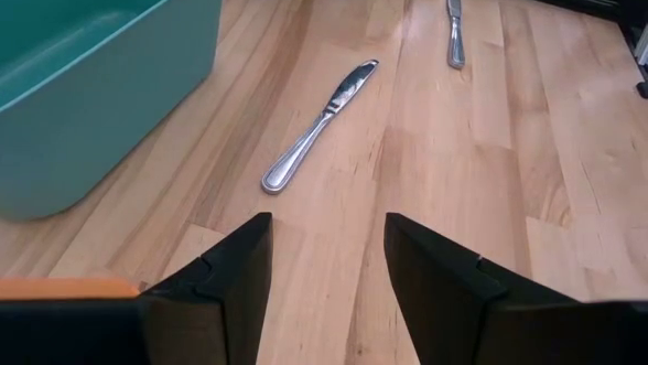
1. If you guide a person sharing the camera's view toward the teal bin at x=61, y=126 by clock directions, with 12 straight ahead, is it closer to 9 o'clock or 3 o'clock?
9 o'clock
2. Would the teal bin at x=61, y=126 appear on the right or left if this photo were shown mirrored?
right
